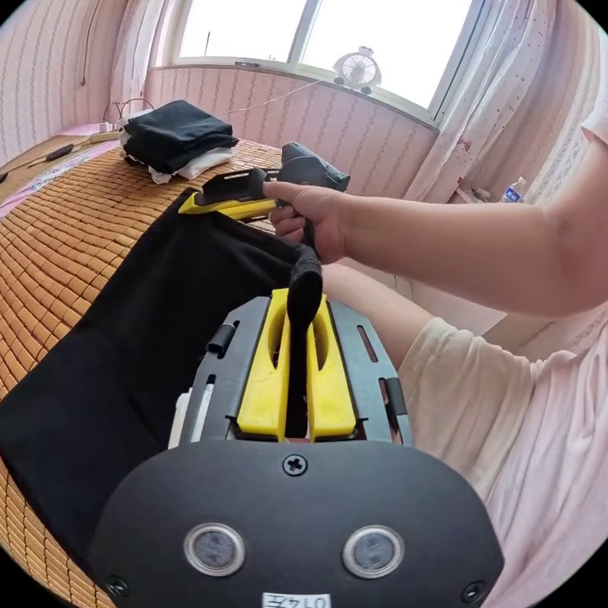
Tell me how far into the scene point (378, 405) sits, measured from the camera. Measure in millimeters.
about 67 millimeters

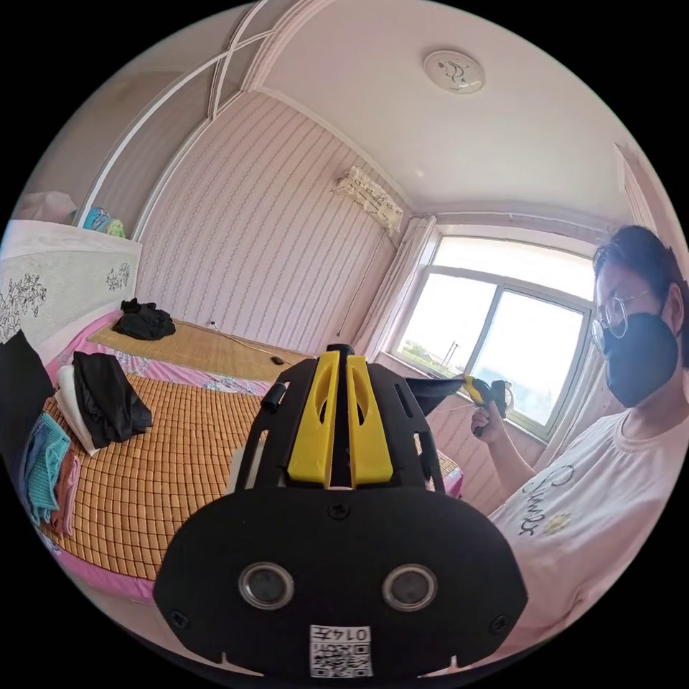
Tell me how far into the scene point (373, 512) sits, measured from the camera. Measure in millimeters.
about 45 millimeters

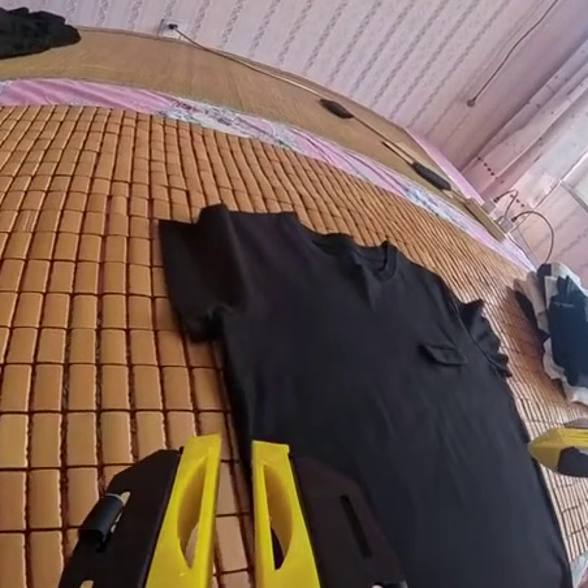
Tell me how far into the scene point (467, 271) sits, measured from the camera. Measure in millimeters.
about 845 millimeters

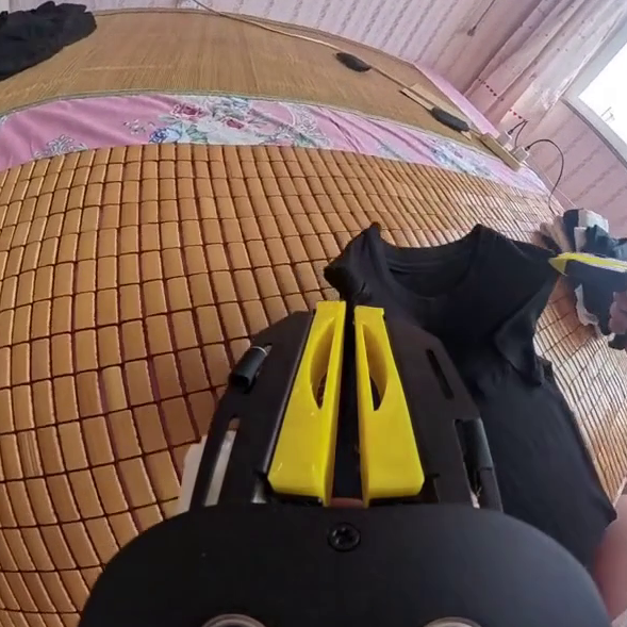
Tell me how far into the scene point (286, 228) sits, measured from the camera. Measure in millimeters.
about 384 millimeters

